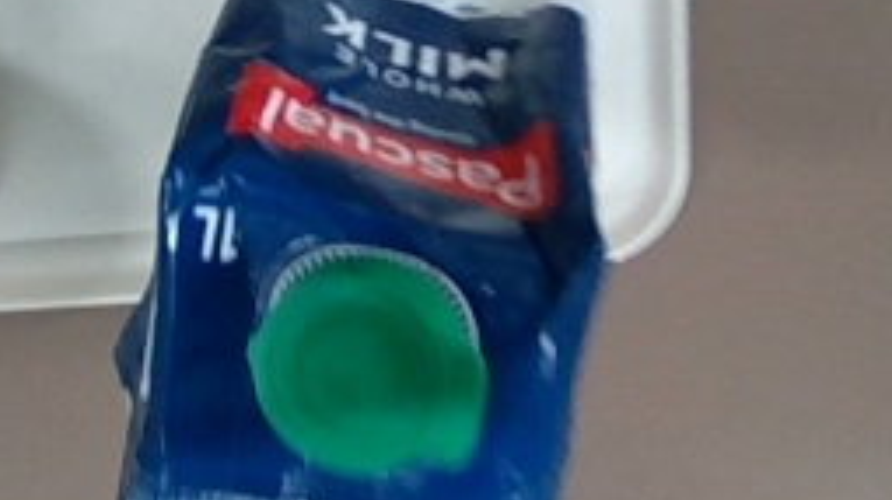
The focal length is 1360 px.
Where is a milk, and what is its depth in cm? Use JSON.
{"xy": [362, 281], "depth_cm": 20.2}
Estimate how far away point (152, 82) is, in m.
0.406
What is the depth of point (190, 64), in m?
0.403
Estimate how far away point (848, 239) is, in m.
0.429
